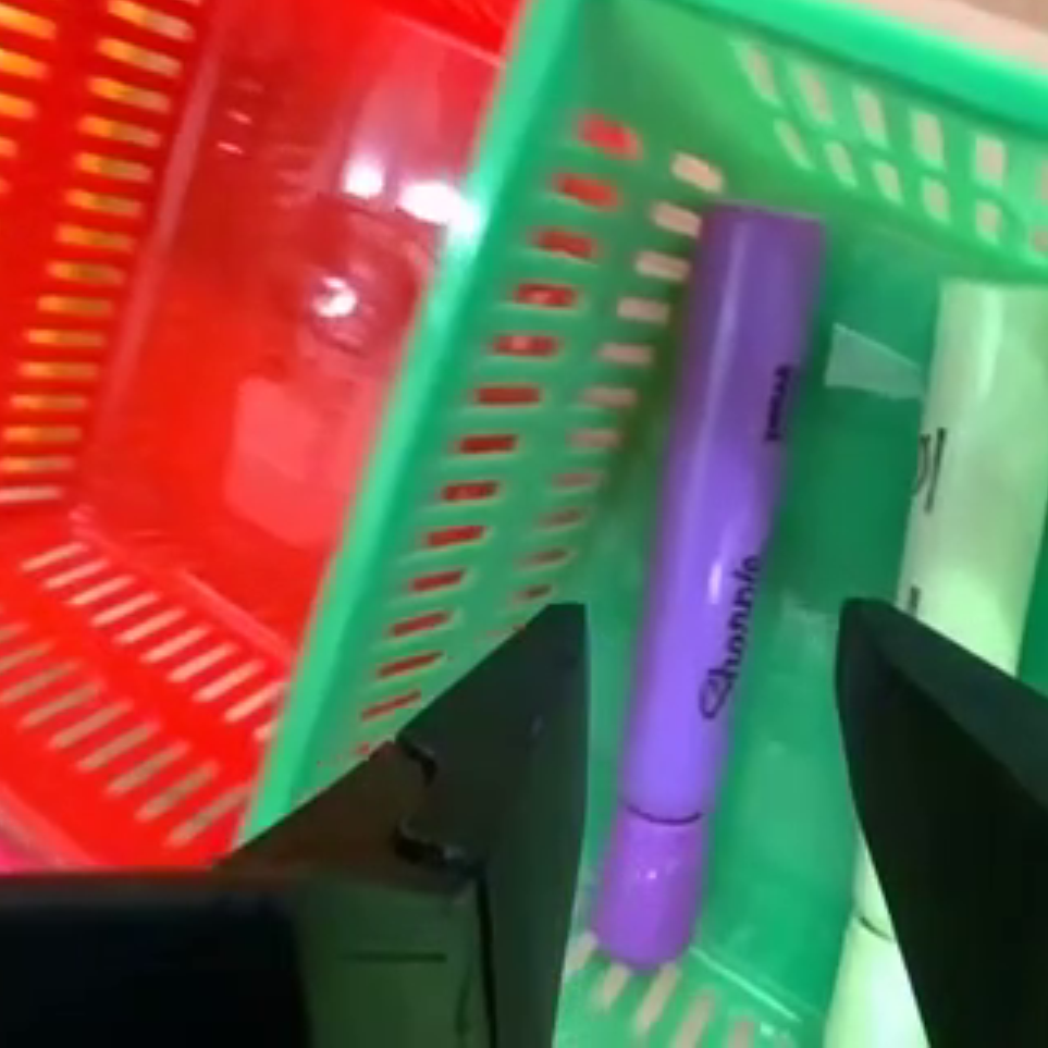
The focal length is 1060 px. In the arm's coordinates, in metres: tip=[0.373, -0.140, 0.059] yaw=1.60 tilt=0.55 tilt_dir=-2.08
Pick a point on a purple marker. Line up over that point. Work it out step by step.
Purple marker: pixel (710, 572)
Spot straight below the gripper: (867, 553)
Error right in the image ≈ -0.019 m
Error up in the image ≈ -0.001 m
Image right, in the arm's axes = (cos(yaw), sin(yaw)) = (cos(1.60), sin(1.60)) = (-0.029, 1.000)
Image up, in the arm's axes = (-sin(yaw), cos(yaw)) = (-1.000, -0.029)
Move = error right · image right + error up · image up = -0.019 · (-0.029, 1.000) + (-0.001) · (-1.000, -0.029) = (0.002, -0.019) m
Goal = tip + move = (0.373, -0.140) + (0.002, -0.019) = (0.375, -0.159) m
Distance to move = √(0.002² + (-0.019)²) = 0.019 m
Lined up to begin with (within 0.02 m)? 0.019 < 0.02, so yes
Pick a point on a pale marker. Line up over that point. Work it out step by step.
Pale marker: pixel (971, 572)
Spot straight below the gripper: (867, 553)
Error right in the image ≈ 0.017 m
Error up in the image ≈ 0.002 m
Image right, in the arm's axes = (cos(yaw), sin(yaw)) = (cos(1.60), sin(1.60)) = (-0.029, 1.000)
Image up, in the arm's axes = (-sin(yaw), cos(yaw)) = (-1.000, -0.029)
Move = error right · image right + error up · image up = 0.017 · (-0.029, 1.000) + 0.002 · (-1.000, -0.029) = (-0.002, 0.017) m
Goal = tip + move = (0.373, -0.140) + (-0.002, 0.017) = (0.371, -0.123) m
Distance to move = √((-0.002)² + 0.017²) = 0.017 m
Lined up to begin with (within 0.02 m)? 0.017 < 0.02, so yes
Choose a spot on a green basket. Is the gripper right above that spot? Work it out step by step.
Green basket: pixel (997, 364)
Spot straight below the gripper: (867, 553)
Error right in the image ≈ 0.020 m
Error up in the image ≈ 0.028 m
Image right, in the arm's axes = (cos(yaw), sin(yaw)) = (cos(1.60), sin(1.60)) = (-0.029, 1.000)
Image up, in the arm's axes = (-sin(yaw), cos(yaw)) = (-1.000, -0.029)
Move = error right · image right + error up · image up = 0.020 · (-0.029, 1.000) + 0.028 · (-1.000, -0.029) = (-0.029, 0.019) m
Goal = tip + move = (0.373, -0.140) + (-0.029, 0.019) = (0.344, -0.121) m
Distance to move = √((-0.029)² + 0.019²) = 0.035 m
Lined up (within 0.02 m)? 0.035 ≥ 0.02, so no
